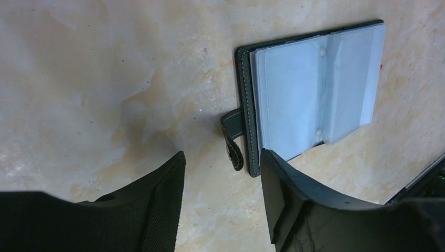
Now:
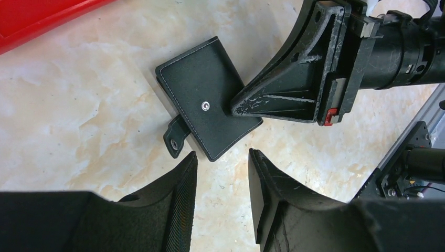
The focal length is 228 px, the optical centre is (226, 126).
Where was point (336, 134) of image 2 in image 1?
[385, 150]
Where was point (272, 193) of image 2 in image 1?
on the gripper
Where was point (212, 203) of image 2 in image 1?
[250, 210]
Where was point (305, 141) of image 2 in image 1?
[357, 153]
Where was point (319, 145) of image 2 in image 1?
[368, 159]
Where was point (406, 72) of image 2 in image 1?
moved
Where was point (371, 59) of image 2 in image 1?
out of view
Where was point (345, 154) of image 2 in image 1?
[385, 171]
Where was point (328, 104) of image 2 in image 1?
moved
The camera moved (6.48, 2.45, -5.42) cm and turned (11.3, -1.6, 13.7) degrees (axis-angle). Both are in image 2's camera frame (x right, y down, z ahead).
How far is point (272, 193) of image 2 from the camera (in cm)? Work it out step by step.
Match in image 1: it moves with the camera, so can't triangulate
Estimated depth ≈ 8.4 cm
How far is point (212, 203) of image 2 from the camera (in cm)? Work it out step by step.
Match in image 1: (250, 210)
Lens distortion: small
Corrected for the turn = (250, 210) rotated by (-11.3, 1.6, -13.7) degrees = (286, 256)
Parallax in x = 286 - 212 = 74 px
Pixels from centre = 286 - 226 = 60 px
Depth = (focal length * move right - pixels from centre * move ahead) / parallax = (228 * 6.48 - 60 * (-5.42)) / 74 = (1477.44 - (-325.2)) / 74 = 1802.64 / 74 = 24.4 cm
